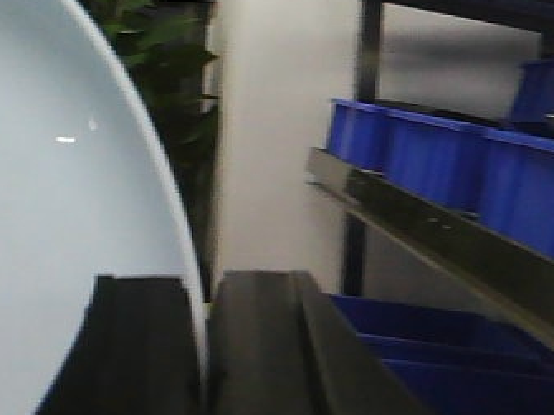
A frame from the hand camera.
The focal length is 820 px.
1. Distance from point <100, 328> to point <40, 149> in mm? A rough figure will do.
roughly 68 mm
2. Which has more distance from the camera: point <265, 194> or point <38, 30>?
It's point <265, 194>.
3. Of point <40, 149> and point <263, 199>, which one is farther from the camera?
Point <263, 199> lies farther out.
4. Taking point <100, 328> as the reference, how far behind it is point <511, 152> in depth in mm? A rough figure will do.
By about 1189 mm.
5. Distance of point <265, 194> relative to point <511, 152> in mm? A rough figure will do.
About 1223 mm.
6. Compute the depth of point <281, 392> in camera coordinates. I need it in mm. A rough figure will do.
91 mm or so.
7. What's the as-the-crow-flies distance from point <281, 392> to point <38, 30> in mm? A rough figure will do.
They're about 91 mm apart.
